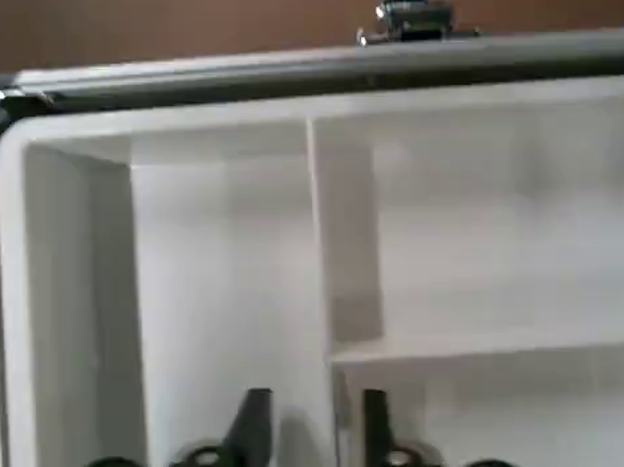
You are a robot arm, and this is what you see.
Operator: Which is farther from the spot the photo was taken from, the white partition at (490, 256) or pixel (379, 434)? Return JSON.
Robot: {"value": "white partition at (490, 256)"}
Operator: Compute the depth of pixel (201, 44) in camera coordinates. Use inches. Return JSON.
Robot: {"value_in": 10.2}
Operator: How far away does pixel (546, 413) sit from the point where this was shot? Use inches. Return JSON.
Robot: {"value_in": 6.2}
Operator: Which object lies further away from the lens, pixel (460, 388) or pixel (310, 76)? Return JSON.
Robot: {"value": "pixel (460, 388)"}
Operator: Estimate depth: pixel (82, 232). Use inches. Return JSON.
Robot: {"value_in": 6.8}
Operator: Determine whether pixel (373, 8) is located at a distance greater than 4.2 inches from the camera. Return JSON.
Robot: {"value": true}
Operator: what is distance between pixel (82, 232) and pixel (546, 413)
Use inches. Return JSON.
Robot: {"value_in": 6.3}
